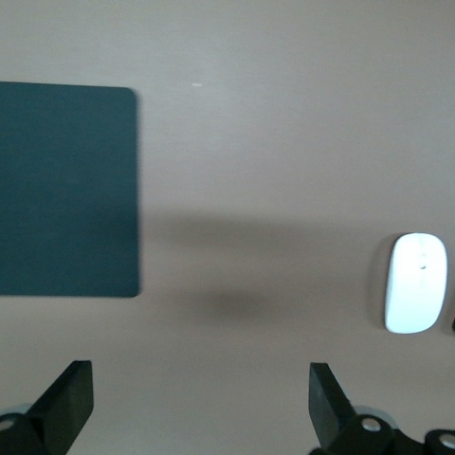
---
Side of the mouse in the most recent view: right.
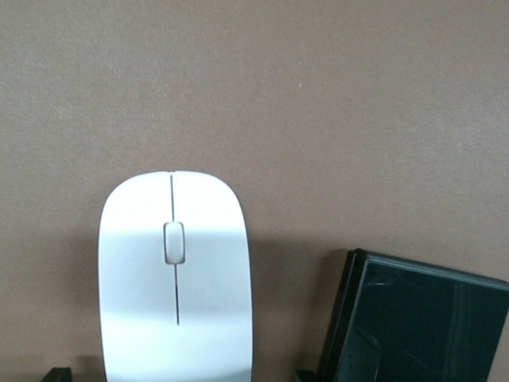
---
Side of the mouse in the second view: left.
